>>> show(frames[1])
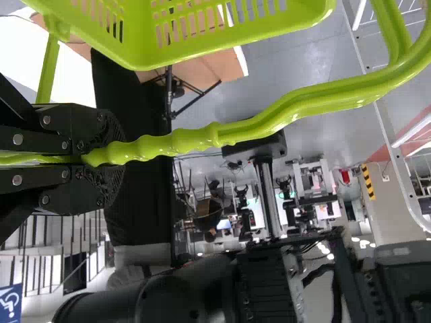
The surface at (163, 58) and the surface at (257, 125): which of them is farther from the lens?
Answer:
The surface at (163, 58)
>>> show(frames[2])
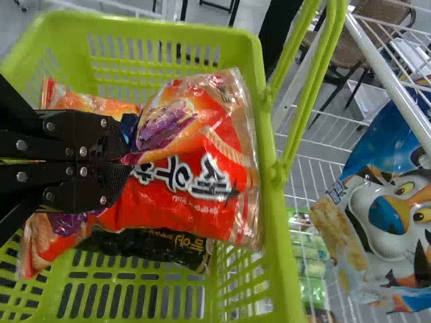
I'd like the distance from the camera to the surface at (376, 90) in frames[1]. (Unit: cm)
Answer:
12.3 centimeters
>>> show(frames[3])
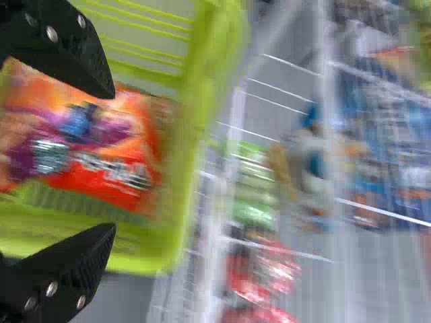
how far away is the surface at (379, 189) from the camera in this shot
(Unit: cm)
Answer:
35.8 centimeters
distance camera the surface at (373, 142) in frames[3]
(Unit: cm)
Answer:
37.8 centimeters
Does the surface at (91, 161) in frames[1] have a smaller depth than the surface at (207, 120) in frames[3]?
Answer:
Yes
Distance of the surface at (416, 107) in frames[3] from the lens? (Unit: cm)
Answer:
35.4 centimeters
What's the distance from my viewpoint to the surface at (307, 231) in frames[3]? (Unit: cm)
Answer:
48.1 centimeters
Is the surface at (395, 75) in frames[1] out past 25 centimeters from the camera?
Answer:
No
